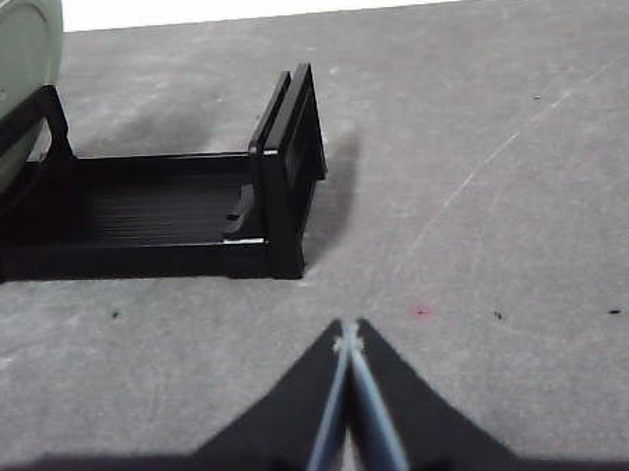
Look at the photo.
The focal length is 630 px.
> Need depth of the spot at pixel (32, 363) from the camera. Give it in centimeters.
31.5 cm
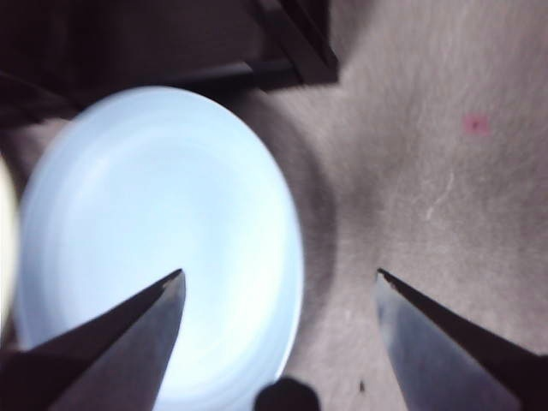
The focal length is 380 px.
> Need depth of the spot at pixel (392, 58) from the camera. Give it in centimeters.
20.1 cm
